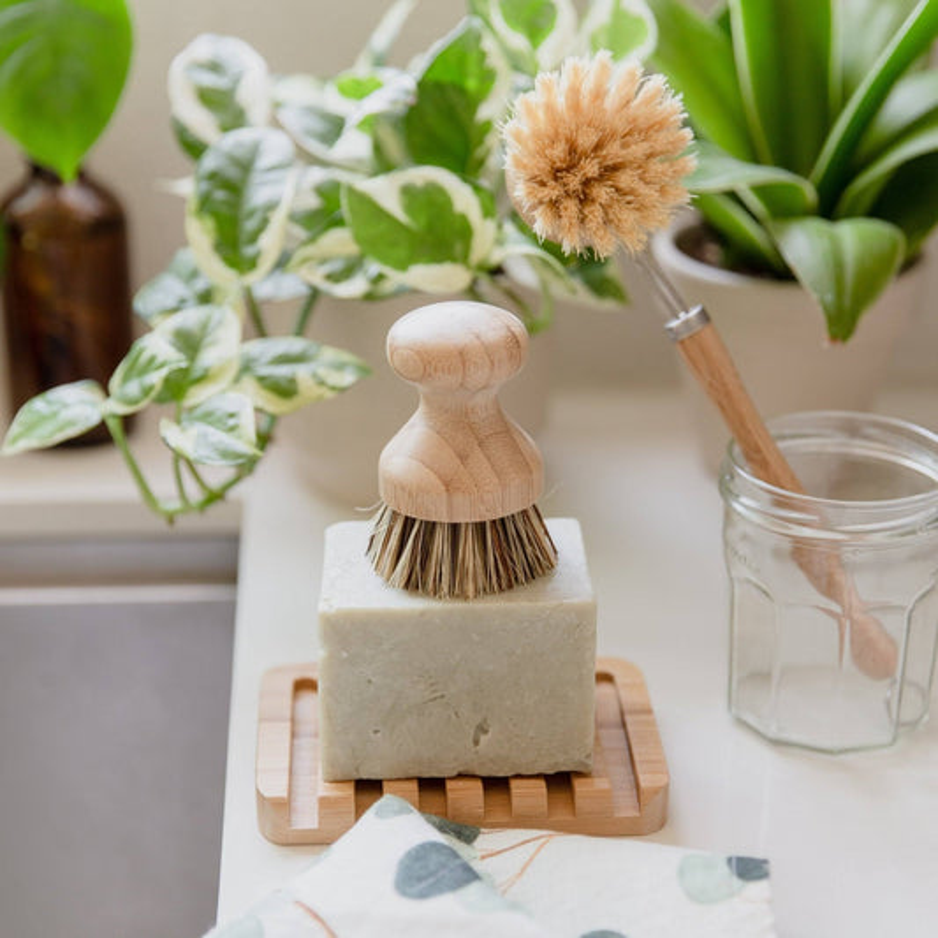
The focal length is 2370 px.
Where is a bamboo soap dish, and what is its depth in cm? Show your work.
Location: (465, 796)
Opposite edges: (257, 771), (666, 771)
Apparent span = 666 - 257 = 409 px
Actual span ~ 13.1 cm
Depth = focal length * actual span / apparent span = 2370 * 13.1 / 409 = 75.9 cm
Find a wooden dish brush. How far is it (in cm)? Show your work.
Location: (627, 196)
Opposite edges: (553, 74), (886, 676)
Apparent span = sqrt((886 - 553)**2 + (676 - 74)**2) = 688 px
Actual span ~ 20.7 cm
Depth = focal length * actual span / apparent span = 2370 * 20.7 / 688 = 71.3 cm
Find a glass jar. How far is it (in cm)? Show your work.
Location: (833, 581)
Opposite edges: (822, 750), (847, 416)
Apparent span = sqrt((847 - 822)**2 + (750 - 416)**2) = 335 px
Actual span ~ 11.5 cm
Depth = focal length * actual span / apparent span = 2370 * 11.5 / 335 = 81.4 cm
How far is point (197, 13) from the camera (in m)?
0.999
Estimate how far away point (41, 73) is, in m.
0.877
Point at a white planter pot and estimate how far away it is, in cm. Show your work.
Location: (785, 342)
Opposite edges: (659, 261), (891, 359)
Apparent span = sqrt((891 - 659)**2 + (359 - 261)**2) = 252 px
Actual span ~ 9.7 cm
Depth = focal length * actual span / apparent span = 2370 * 9.7 / 252 = 91.2 cm
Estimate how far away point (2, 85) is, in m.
0.872
